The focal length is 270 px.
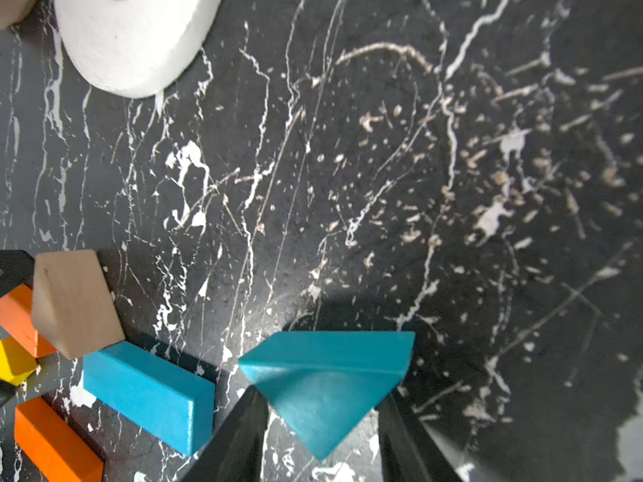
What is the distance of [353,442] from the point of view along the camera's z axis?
11.0 centimetres

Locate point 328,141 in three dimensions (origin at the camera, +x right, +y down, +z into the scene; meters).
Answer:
(0.003, -0.037, 0.108)

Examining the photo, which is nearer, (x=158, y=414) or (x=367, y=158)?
(x=367, y=158)

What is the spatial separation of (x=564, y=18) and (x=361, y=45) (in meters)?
0.060

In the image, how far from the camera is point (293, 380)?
3.30 inches

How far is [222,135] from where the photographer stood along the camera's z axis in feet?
0.421

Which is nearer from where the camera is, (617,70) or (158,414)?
(617,70)

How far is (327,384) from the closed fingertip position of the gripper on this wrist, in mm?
18

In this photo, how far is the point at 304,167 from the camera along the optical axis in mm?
112

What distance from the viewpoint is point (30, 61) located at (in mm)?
192

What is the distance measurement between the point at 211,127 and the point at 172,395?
0.122 metres

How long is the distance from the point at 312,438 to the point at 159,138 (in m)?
0.151

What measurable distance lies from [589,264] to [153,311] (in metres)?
0.193

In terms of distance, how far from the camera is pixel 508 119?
84 millimetres

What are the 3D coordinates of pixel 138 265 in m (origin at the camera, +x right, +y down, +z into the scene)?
(-0.107, 0.013, 0.158)

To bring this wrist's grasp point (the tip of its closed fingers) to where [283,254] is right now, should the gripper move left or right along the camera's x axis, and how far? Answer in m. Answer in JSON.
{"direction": "left", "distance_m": 0.018}

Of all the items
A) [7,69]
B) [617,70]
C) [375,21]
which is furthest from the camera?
[7,69]

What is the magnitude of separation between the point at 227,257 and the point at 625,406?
0.486 feet

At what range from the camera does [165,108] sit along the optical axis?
142mm

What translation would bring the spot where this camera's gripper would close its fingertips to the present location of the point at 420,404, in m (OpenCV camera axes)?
(0.036, 0.004, 0.004)

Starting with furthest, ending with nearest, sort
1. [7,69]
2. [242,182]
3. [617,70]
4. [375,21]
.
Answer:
[7,69] → [242,182] → [375,21] → [617,70]

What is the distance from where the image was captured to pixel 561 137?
0.260 ft

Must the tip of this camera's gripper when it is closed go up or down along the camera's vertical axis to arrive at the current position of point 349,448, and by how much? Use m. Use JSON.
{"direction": "down", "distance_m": 0.028}

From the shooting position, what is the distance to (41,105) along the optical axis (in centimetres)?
19.0

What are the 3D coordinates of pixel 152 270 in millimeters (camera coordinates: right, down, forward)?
(-96, 16, 153)

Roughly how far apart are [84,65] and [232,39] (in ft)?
0.306

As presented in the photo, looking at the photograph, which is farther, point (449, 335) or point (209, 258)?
point (209, 258)
